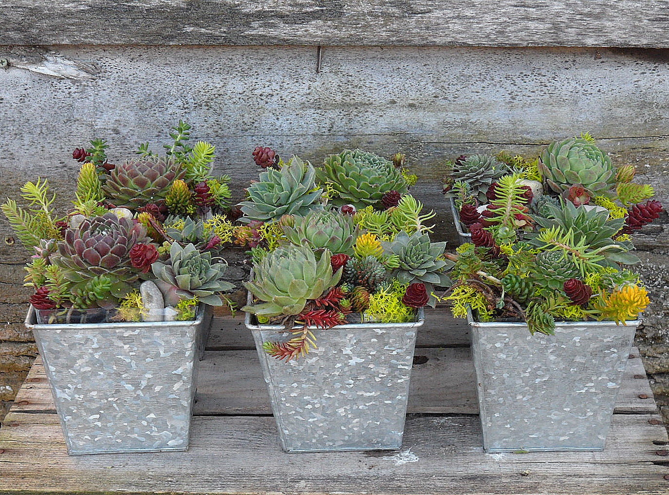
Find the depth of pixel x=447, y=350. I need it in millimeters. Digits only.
875
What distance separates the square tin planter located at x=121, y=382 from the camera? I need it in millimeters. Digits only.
730
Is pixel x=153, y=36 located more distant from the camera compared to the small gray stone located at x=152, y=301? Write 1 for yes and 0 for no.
1
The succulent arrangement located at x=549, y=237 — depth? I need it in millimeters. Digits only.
703
